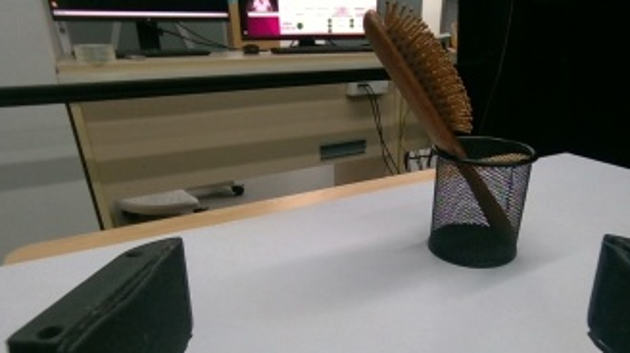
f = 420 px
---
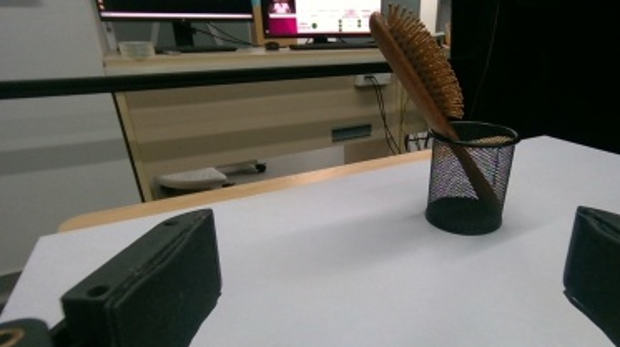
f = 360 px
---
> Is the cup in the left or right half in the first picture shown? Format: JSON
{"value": "right"}
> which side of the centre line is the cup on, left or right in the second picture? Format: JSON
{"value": "right"}
